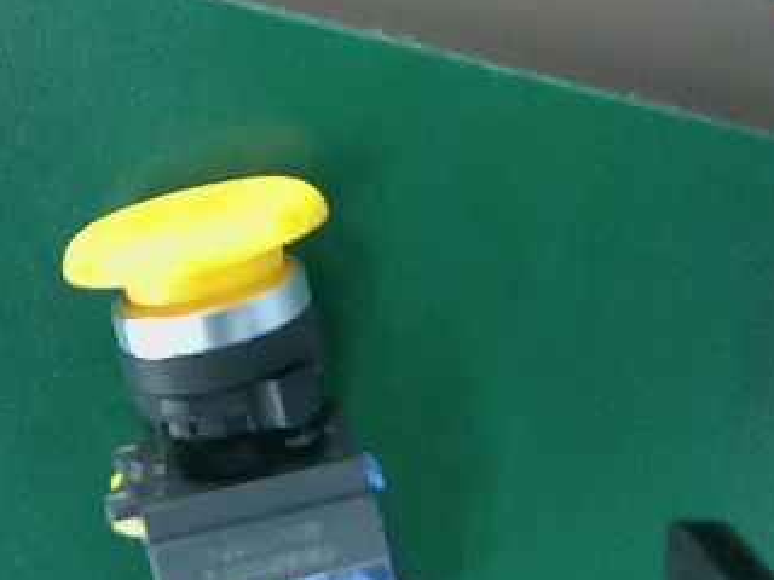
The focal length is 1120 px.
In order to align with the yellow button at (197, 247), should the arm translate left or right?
left

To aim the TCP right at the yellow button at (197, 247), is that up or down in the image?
up

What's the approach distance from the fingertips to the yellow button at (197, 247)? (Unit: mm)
9 mm

